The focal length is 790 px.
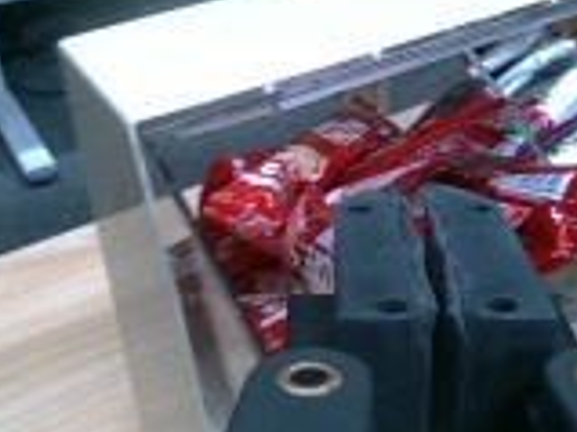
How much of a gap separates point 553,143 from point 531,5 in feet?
0.17

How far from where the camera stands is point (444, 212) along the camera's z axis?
4.22 inches

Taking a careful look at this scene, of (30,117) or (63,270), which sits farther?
(30,117)

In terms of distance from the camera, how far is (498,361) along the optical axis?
7.7 cm

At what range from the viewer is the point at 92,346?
0.49 metres

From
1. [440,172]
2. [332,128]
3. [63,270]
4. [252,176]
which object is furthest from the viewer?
[63,270]

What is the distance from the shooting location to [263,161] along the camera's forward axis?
0.798 feet

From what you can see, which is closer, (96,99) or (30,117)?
(96,99)

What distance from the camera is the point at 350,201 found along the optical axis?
0.12 m

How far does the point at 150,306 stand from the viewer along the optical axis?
0.949 ft

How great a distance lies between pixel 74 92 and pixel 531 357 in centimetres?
22.6

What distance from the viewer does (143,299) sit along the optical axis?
0.29 meters

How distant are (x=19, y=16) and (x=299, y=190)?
2152mm

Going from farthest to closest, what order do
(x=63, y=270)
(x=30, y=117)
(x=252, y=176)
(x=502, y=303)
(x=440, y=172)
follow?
(x=30, y=117) → (x=63, y=270) → (x=440, y=172) → (x=252, y=176) → (x=502, y=303)

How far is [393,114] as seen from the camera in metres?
0.30

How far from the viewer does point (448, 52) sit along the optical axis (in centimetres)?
27.7

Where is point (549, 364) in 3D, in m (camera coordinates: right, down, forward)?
(0.024, 0.014, 0.071)

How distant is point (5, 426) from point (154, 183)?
0.894ft

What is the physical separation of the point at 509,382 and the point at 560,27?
0.29 meters

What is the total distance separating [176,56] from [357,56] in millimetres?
59

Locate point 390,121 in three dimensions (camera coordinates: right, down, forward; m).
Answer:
(0.039, -0.036, 0.300)

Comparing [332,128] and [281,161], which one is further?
[332,128]

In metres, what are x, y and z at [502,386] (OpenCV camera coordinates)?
(0.021, 0.017, 0.077)
